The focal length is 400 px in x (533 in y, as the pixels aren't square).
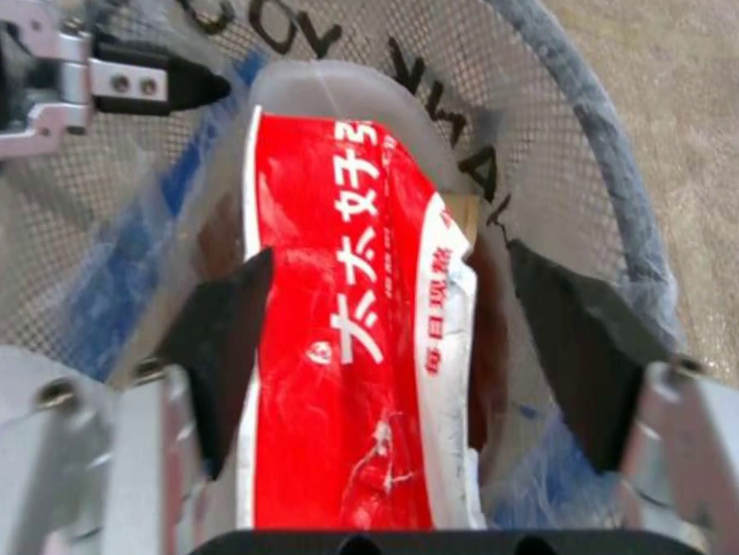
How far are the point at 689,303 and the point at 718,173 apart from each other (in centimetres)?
20.1

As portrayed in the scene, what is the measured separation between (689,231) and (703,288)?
0.069 meters

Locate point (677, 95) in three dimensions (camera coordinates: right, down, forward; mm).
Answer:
(514, -227, 658)

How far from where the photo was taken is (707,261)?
53.6 centimetres

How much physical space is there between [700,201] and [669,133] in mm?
103

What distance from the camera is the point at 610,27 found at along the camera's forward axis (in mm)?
721

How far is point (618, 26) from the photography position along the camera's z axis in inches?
28.48

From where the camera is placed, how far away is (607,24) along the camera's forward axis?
72.4cm

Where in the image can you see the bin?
(606, 167)

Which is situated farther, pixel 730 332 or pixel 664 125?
pixel 664 125

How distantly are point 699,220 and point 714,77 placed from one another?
0.259m

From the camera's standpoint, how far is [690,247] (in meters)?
0.544

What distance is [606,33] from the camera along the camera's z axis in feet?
2.343

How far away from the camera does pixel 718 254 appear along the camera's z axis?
541 mm

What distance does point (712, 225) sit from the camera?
1.832 feet

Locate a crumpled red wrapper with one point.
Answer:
[339, 321]

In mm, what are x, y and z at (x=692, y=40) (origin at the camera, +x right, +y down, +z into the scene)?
(583, -320, 712)
